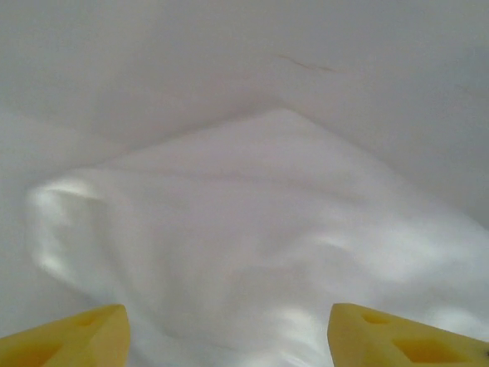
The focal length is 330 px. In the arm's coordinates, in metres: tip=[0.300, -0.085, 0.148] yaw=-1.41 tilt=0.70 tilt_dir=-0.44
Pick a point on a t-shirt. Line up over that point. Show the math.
T-shirt: pixel (240, 224)
Going straight down, the gripper lands at: (142, 272)
Error right in the picture ≈ 0.072 m
Error up in the picture ≈ 0.031 m
Picture right, in the arm's axes = (cos(yaw), sin(yaw)) = (cos(-1.41), sin(-1.41)) = (0.160, -0.987)
Picture up, in the arm's axes = (-sin(yaw), cos(yaw)) = (0.987, 0.160)
Move = error right × picture right + error up × picture up = 0.072 × (0.160, -0.987) + 0.031 × (0.987, 0.160) = (0.042, -0.066) m
New position = tip + move = (0.300, -0.085) + (0.042, -0.066) = (0.342, -0.151) m
Distance to move = √(0.042² + (-0.066)²) = 0.078 m
Lined up already (within 0.02 m)? 0.078 ≥ 0.02, so no
